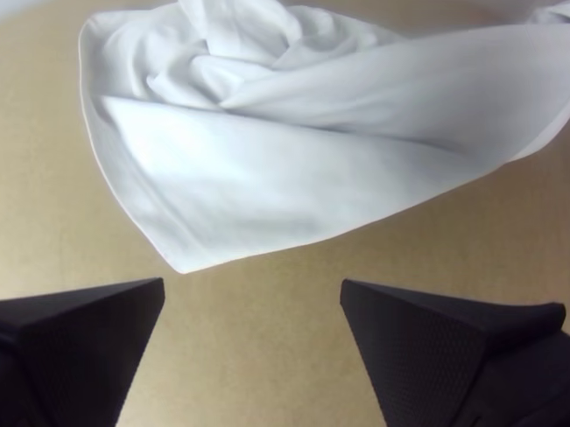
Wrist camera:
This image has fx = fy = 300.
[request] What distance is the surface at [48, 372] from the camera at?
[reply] ~0.039 metres
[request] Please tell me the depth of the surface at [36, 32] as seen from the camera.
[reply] ~0.222 metres
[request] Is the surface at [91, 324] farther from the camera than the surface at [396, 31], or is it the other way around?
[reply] the surface at [396, 31]
